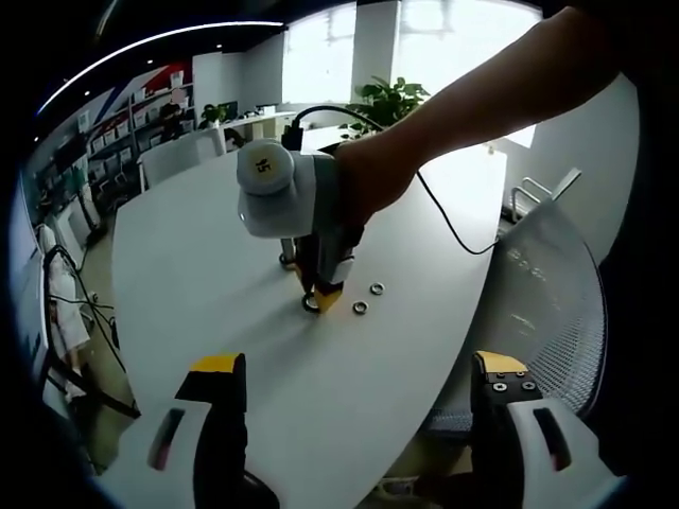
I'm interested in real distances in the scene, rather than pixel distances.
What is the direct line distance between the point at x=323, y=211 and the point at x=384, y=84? 1.007 metres
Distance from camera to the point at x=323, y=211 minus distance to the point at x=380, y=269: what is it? -0.168 metres
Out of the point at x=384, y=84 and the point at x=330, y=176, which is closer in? The point at x=330, y=176
